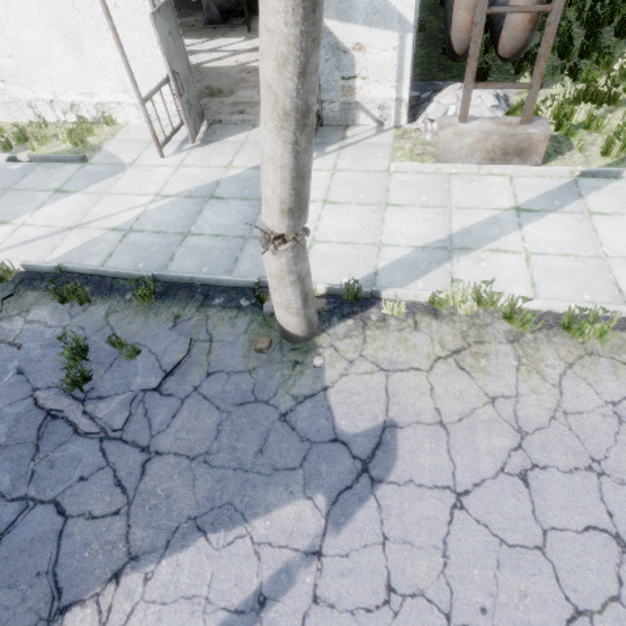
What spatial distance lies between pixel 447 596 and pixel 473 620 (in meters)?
0.22

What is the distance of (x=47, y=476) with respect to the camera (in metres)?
4.19

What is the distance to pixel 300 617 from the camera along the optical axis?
3.20m

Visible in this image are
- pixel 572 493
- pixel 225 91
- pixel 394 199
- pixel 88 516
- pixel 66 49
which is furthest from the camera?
pixel 225 91

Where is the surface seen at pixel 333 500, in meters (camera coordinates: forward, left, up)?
(3.74, -0.19, -1.68)

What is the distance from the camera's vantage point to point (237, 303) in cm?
552

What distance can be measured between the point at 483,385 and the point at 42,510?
444cm

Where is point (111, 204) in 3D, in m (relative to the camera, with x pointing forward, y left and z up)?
(7.40, 3.46, 1.87)

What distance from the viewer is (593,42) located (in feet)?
33.0

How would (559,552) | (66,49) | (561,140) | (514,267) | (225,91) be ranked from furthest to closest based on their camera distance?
(225,91) > (66,49) > (561,140) > (514,267) > (559,552)

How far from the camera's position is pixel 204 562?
3.53m

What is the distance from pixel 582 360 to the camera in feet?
14.5

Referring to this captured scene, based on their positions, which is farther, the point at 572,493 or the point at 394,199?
the point at 394,199

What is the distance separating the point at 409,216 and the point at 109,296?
14.7 feet

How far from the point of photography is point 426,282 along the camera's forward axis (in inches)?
214

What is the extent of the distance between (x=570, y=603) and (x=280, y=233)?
3.78 meters

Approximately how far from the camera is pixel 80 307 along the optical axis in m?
5.75

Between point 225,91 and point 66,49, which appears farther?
point 225,91

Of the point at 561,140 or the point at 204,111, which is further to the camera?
the point at 204,111

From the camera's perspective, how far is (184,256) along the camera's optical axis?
20.6ft

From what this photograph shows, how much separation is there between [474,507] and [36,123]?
38.3 feet

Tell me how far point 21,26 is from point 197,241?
6453mm

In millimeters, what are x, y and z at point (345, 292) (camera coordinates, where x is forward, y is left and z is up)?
(5118, -401, 251)
